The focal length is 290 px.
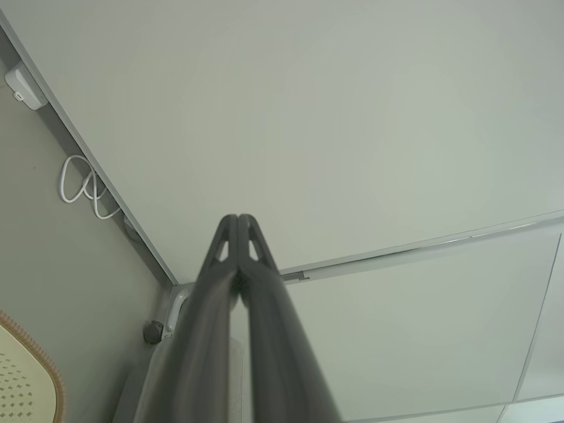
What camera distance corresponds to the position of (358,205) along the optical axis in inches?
31.72

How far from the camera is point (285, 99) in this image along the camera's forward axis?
63.1cm

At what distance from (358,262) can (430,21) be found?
644 millimetres

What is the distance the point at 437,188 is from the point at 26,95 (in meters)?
1.021

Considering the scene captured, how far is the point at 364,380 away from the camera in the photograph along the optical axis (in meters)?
1.294

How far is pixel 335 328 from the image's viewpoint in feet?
3.644

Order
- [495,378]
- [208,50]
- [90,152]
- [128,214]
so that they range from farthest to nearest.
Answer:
[495,378], [128,214], [90,152], [208,50]

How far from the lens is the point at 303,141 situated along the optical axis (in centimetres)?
68.9

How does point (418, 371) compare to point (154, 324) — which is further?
point (418, 371)

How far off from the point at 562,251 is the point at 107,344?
127.3 cm

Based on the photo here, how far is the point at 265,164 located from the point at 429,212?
18.45 inches

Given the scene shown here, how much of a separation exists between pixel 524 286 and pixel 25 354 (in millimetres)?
1304

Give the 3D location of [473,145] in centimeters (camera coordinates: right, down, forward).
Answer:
(45.0, -15.6, 71.9)

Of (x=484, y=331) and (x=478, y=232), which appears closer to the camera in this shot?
(x=478, y=232)

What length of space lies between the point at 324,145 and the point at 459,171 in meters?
0.349

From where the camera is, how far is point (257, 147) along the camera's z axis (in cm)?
68.8

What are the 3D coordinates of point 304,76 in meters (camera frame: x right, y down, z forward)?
(0.047, -0.286, 0.607)

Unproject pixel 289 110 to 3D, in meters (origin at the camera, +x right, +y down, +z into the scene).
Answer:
(0.018, -0.228, 0.644)

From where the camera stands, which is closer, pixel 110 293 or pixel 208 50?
pixel 208 50

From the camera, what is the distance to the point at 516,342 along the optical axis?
1164mm

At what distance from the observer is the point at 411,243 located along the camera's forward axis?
894 mm

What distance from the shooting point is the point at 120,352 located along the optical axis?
2.304ft

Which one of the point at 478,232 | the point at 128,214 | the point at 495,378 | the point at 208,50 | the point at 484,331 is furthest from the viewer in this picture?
the point at 495,378
